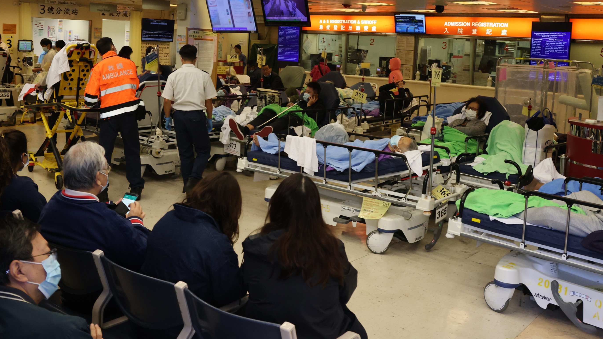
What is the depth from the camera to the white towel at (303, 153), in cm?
567.6
